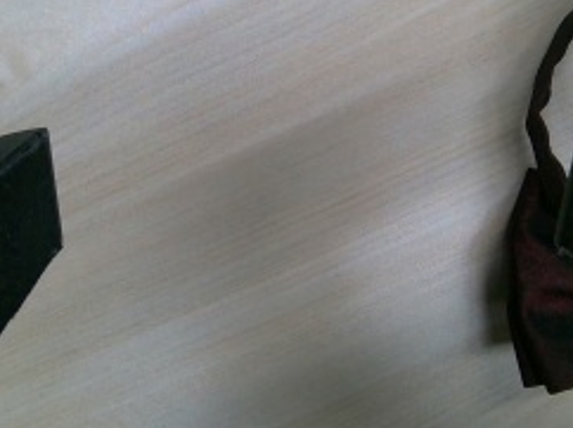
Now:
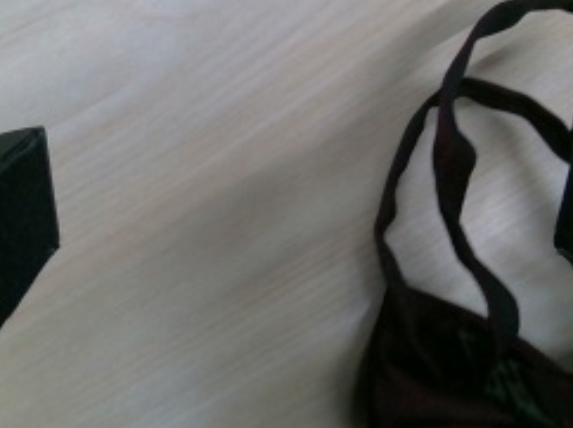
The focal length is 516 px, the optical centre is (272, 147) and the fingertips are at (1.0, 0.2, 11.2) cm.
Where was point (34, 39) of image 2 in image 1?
out of view
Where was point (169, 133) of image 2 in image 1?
[332, 8]
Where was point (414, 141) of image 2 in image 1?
[569, 37]
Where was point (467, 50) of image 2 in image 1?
out of view
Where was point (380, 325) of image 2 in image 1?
[521, 201]
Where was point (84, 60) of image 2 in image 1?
out of view
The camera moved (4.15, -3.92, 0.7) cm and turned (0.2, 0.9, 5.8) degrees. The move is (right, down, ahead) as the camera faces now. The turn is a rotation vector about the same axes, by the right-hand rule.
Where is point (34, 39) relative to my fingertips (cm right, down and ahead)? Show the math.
Match in image 1: out of view, so can't triangulate
Depth by eye ≈ 14.9 cm
Right of the camera = (x − centre x) × depth / focal length = (34 − 272) × 14.9 / 516 = -6.9 cm
Down from the camera = (y − centre y) × depth / focal length = (39 − 147) × 14.9 / 516 = -3.1 cm
Offset = (right, down, depth) − fingertips = (-6.9, -3.1, 14.9) − (1.0, 0.2, 11.2) = (-7.9, -3.3, 3.7) cm
Is that point where the fingertips would close? no
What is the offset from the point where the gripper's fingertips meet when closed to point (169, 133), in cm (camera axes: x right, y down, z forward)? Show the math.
Match in image 1: (332, 8)
Lens distortion: small
Corrected for the turn = (332, 8) rotated by (-0.2, -0.9, -5.8) degrees = (310, 5)
Disparity in x = 310 − 169 = 141 px
Pixels from centre = 310 − 272 = 38 px
Depth = (focal length × move right − pixels from centre × move ahead) / disparity = (516 × 4.15 − 38 × 0.7) / 141 = (2141.4 − 26.6) / 141 = 2114.8 / 141 = 15.0 cm
Right of the camera = (x − centre x) × depth / focal length = (169 − 272) × 15.0 / 516 = -3.0 cm
Down from the camera = (y − centre y) × depth / focal length = (133 − 147) × 15.0 / 516 = -0.4 cm
Offset = (right, down, depth) − fingertips = (-3.0, -0.4, 15.0) − (1.0, 0.2, 11.2) = (-4.0, -0.6, 3.8) cm
Is that point where the fingertips would close? no
